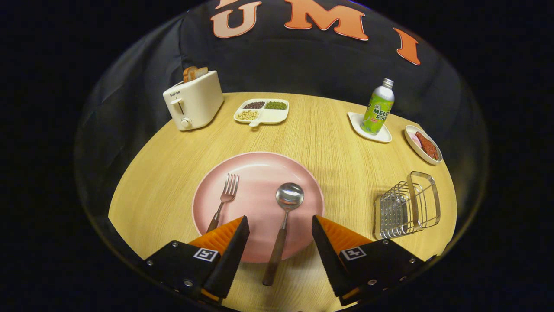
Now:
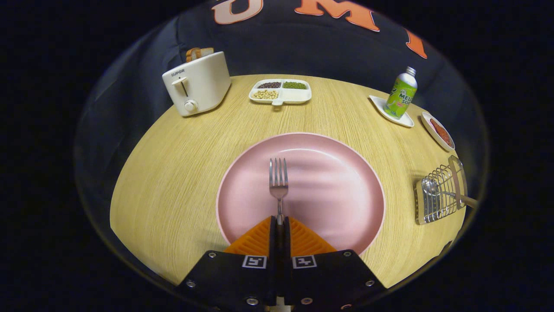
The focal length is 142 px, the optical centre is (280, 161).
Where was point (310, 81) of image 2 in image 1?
[293, 99]
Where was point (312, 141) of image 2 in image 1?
[271, 158]
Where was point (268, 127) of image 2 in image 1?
[244, 145]
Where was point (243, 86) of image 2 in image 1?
[234, 104]
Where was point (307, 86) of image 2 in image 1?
[287, 106]
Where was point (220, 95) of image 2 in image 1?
[211, 114]
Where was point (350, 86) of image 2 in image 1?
[333, 104]
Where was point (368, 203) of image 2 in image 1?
[311, 213]
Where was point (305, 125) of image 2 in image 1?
[274, 143]
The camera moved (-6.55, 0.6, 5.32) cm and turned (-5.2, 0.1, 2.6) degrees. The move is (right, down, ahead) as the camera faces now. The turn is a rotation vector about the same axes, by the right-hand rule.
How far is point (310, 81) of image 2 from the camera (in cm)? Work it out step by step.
In image 1: (293, 99)
Lens distortion: too large to triangulate
Depth by eye ≈ 41.3 cm
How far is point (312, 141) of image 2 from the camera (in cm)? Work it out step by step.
In image 1: (271, 158)
Lens distortion: small
Without the rotation = (271, 158) rotated by (5.2, -0.1, -2.6) degrees = (270, 145)
Disparity in x = 270 - 312 = -42 px
Pixels from centre = 270 - 280 = -10 px
Depth = (focal length × move right - pixels from centre × move ahead) / disparity = (142 × (-6.55) - (-10) × 5.32) / (-42) = (-930.1 - (-53.2)) / (-42) = -876.9 / (-42) = 20.9 cm
